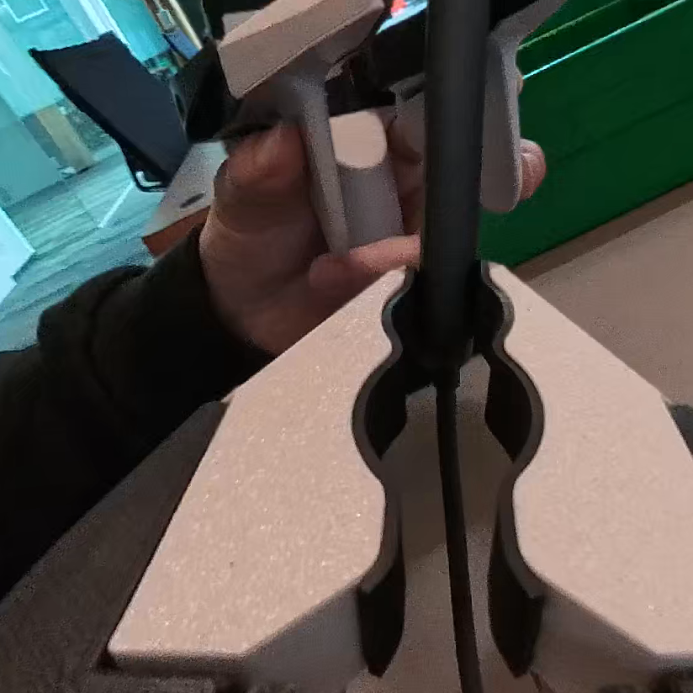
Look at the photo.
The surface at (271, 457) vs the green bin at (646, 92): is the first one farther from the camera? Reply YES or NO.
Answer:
NO
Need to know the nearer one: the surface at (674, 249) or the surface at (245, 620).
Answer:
the surface at (245, 620)
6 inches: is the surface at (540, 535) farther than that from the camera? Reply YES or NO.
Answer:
NO
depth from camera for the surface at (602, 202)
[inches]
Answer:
around 14.9 inches
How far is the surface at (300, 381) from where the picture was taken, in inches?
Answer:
around 3.9 inches
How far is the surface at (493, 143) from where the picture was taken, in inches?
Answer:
around 6.9 inches
